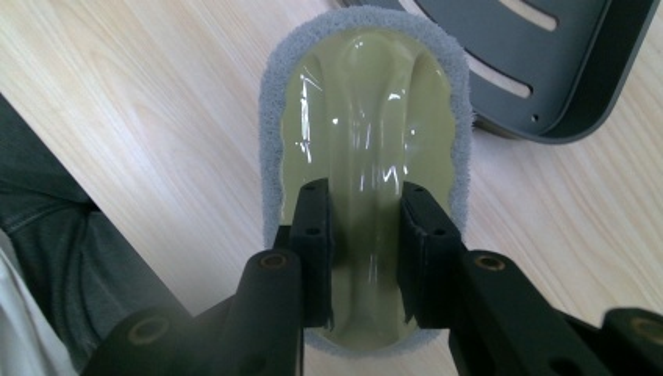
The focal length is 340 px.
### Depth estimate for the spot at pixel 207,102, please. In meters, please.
roughly 0.223 metres

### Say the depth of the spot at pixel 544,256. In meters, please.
roughly 0.230 metres

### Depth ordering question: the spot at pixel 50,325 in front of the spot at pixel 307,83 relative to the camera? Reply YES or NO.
NO

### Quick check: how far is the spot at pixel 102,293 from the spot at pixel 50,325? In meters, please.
roughly 0.052 metres

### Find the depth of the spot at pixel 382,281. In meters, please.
roughly 0.096 metres

